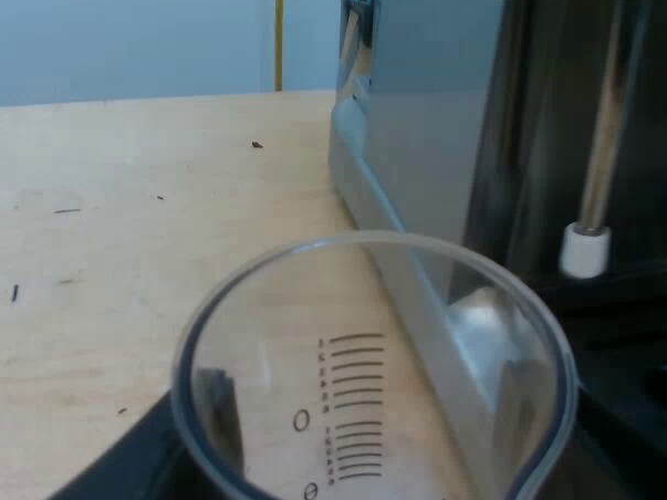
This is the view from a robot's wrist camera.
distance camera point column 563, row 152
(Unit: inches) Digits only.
8.2
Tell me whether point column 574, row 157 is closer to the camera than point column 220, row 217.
Yes
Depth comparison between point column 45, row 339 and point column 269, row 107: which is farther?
point column 269, row 107
